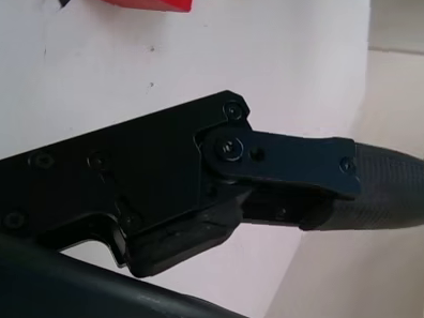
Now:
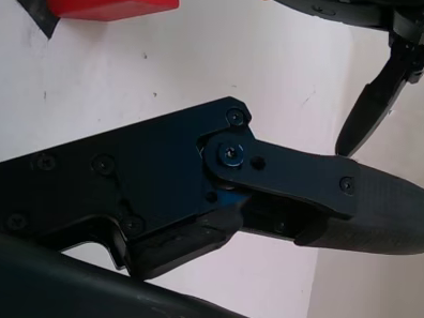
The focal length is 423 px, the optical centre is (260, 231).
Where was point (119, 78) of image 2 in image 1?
[121, 61]
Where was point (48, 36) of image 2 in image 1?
[62, 5]
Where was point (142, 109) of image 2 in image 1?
[136, 96]
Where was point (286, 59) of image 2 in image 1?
[293, 92]
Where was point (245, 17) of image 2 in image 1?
[262, 43]
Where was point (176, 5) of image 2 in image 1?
[188, 9]
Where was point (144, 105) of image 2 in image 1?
[138, 92]
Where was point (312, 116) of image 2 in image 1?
hidden
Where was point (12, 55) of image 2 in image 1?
[22, 10]
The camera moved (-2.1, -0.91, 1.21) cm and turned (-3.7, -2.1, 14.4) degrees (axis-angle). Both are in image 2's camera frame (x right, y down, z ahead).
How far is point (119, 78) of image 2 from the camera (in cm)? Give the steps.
In image 1: (121, 61)
Lens distortion: small
Corrected for the turn = (121, 61) rotated by (3.7, 2.1, -14.4) degrees = (93, 70)
Shift in x = 93 - 119 = -26 px
Pixels from centre = 93 - 260 = -167 px
Depth = (focal length * move right - pixels from centre * move ahead) / shift = (423 * (-2.1) - (-167) * 1.21) / (-26) = (-888.3 - (-202.07)) / (-26) = -686.23 / (-26) = 26.4 cm
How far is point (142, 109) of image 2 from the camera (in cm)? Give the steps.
In image 1: (136, 96)
Lens distortion: small
Corrected for the turn = (136, 96) rotated by (3.7, 2.1, -14.4) degrees = (117, 101)
Shift in x = 117 - 142 = -25 px
Pixels from centre = 117 - 260 = -143 px
Depth = (focal length * move right - pixels from centre * move ahead) / shift = (423 * (-2.1) - (-143) * 1.21) / (-25) = (-888.3 - (-173.03)) / (-25) = -715.27 / (-25) = 28.6 cm
